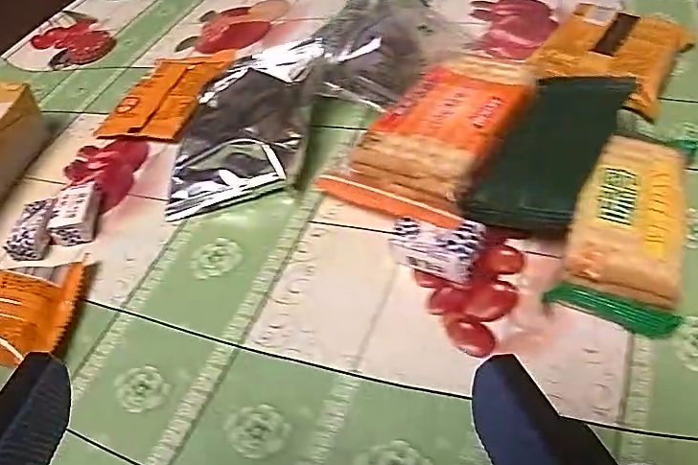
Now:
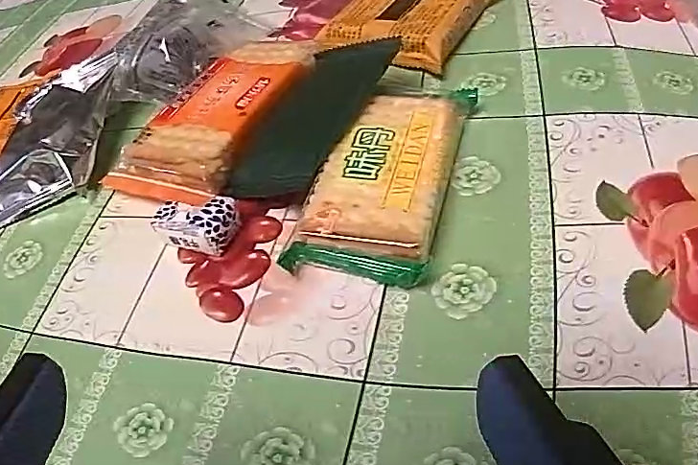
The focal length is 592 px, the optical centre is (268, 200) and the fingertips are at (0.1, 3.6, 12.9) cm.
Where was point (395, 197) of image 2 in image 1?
[650, 245]
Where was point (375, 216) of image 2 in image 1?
[635, 263]
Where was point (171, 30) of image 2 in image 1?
[385, 28]
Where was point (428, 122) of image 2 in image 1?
[666, 170]
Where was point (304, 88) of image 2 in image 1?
[535, 115]
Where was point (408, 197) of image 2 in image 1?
[662, 247]
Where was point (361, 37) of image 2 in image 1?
[583, 70]
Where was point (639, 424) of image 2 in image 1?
out of view
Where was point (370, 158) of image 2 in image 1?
[621, 201]
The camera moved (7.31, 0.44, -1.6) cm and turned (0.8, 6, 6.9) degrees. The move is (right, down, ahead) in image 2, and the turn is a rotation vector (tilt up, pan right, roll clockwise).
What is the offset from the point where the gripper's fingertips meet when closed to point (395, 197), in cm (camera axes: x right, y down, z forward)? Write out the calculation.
Match in image 1: (650, 245)
Lens distortion: too large to triangulate
Depth ≈ 20.7 cm
Right of the camera = (x - centre x) · depth / focal length = (395 - 268) · 20.7 / 592 = 4.4 cm
Down from the camera = (y - centre y) · depth / focal length = (197 - 200) · 20.7 / 592 = -0.1 cm
From the fingertips = (right, down, depth) - fingertips = (4.4, -0.1, 20.7) - (0.1, 3.6, 12.9) = (4.3, -3.7, 7.8) cm
If I closed now, would that point be between the fingertips? no
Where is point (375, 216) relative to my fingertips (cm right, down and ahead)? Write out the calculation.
Match in image 1: (635, 263)
Lens distortion: too large to triangulate
Depth ≈ 20.2 cm
Right of the camera = (x - centre x) · depth / focal length = (375 - 268) · 20.2 / 592 = 3.7 cm
Down from the camera = (y - centre y) · depth / focal length = (216 - 200) · 20.2 / 592 = 0.5 cm
From the fingertips = (right, down, depth) - fingertips = (3.7, 0.5, 20.2) - (0.1, 3.6, 12.9) = (3.6, -3.1, 7.3) cm
If I closed now, would that point be between the fingertips? no
